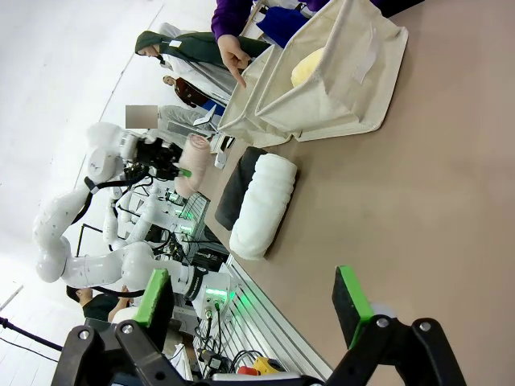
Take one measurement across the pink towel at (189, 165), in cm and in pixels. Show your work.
Actual size ≈ 7.8 cm
Edge pixels: (179, 162), (204, 170)
Size in the image = √((204 - 179)² + (170 - 162)²) = 26 px
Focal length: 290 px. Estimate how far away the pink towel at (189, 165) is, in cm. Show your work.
Depth = focal length × actual size / size in the image = 290 × 7.8 / 26 = 87.0 cm
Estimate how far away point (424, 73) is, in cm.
34.3
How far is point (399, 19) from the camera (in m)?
0.43
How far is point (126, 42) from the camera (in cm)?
466.3
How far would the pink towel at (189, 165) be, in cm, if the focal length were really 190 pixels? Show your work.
Depth = focal length × actual size / size in the image = 190 × 7.8 / 26 = 57.0 cm
